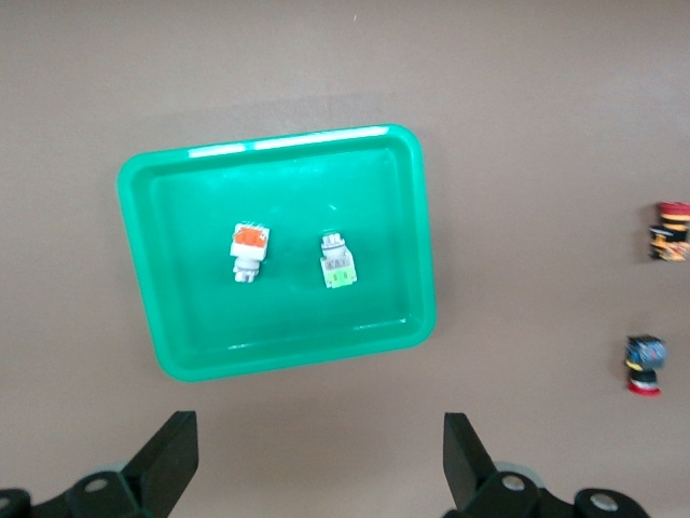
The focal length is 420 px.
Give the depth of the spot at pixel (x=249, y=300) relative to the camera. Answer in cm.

50.7

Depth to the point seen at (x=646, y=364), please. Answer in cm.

55.6

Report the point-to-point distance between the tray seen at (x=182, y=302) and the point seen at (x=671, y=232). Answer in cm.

61.8

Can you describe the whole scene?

A green plastic tray sits on a plain beige-grey surface with two small, mostly white objects inside it, one with an orange patch and one with a light green patch. Two more small, dark, multicoloured objects lie on the surface to the right of the tray. The black fingers of a gripper reach in from the bottom of the picture.

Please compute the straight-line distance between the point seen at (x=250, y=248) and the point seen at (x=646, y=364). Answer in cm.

53.8

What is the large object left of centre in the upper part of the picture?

It is a green plastic tray with rounded corners.

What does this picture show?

It shows a robot gripper's view of a green tray holding two small whitish objects, with two darker small objects lying outside it.

